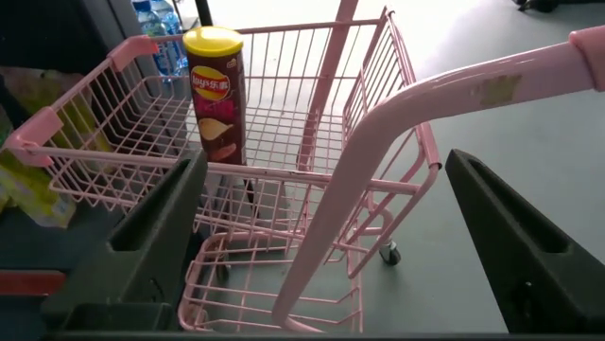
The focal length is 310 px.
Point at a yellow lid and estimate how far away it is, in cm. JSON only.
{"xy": [209, 41], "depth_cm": 34.5}
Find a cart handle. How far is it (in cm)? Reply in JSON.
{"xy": [551, 71], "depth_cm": 15.7}
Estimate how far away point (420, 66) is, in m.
1.834
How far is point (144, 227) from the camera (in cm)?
9.2
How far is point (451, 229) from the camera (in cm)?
103.8
